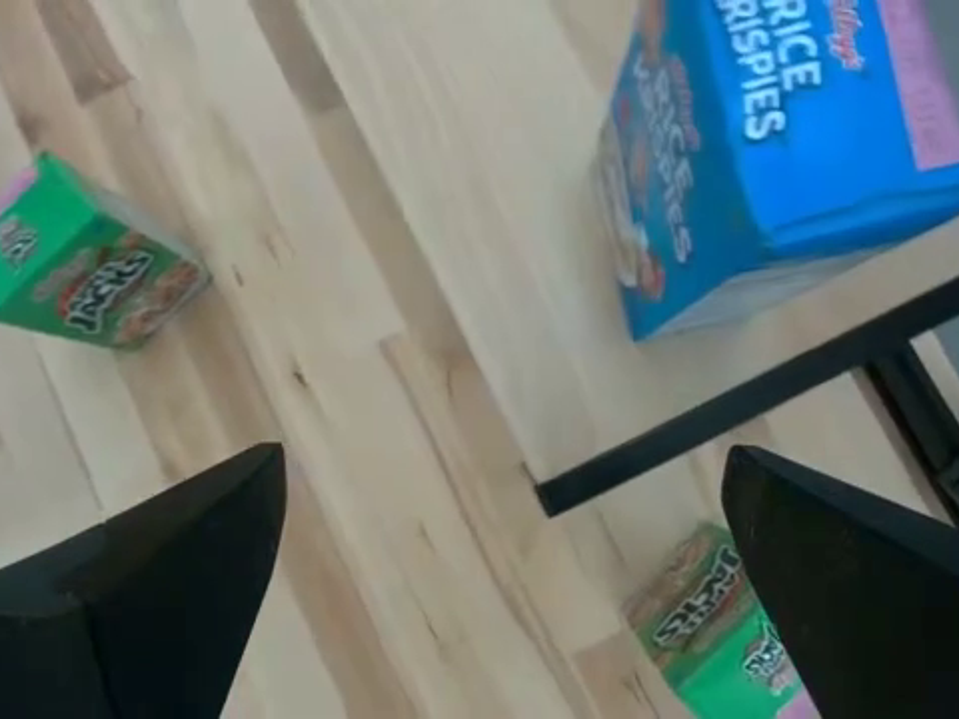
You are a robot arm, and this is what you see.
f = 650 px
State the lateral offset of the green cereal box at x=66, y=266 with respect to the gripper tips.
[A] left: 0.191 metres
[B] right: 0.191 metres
[A]
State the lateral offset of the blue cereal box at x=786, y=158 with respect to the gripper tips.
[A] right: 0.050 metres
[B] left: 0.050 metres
[A]
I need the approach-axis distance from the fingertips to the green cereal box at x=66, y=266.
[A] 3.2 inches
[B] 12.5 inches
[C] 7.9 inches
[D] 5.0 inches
[C]
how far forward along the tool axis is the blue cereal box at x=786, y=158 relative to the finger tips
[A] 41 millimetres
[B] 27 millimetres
[B]
